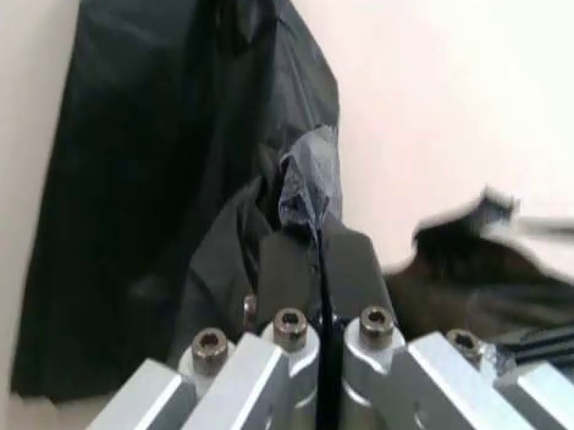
**How far does the camera sit from the surface at 4,70 in cm? Format: JSON**
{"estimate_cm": 32}

**Camera distance of the surface at 138,159 in cm? Format: JSON**
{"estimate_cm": 35}

**Depth check: is the surface at 214,98 in front of the surface at 381,182 from the camera's point of view? Format: JSON**
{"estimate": true}

**In this picture, how far from the camera is the surface at 535,191 in cm? Format: JSON**
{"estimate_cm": 81}

**From where this photo was taken, how far away is the surface at 40,105 in cm? Format: JSON**
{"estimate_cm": 34}

**How far is the surface at 244,123 from where the picture was taken in cm? Format: JSON**
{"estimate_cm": 38}

**What's the length of the vector from the surface at 381,182 to the surface at 4,70 in cm? Format: JSON**
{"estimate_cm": 46}

**Between the surface at 535,191 and the surface at 244,123, how far is it in cm? Format: JSON**
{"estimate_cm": 70}

